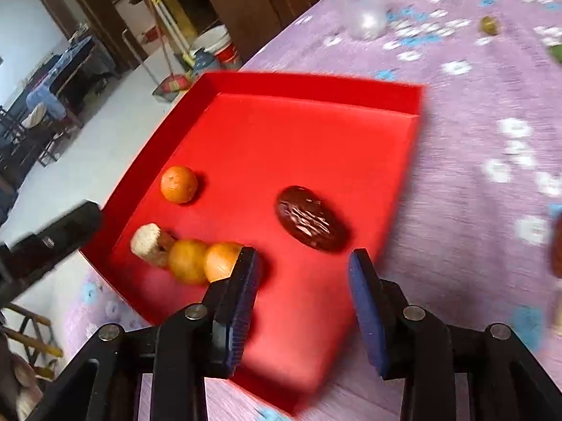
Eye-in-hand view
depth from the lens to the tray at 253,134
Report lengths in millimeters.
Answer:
275 millimeters.
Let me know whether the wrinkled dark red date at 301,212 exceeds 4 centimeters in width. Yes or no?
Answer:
No.
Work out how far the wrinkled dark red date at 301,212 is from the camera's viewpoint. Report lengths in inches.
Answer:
7.4 inches.
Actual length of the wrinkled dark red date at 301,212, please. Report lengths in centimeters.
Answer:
5.5 centimeters.
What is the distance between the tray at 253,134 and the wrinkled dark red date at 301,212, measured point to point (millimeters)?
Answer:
117 millimeters.
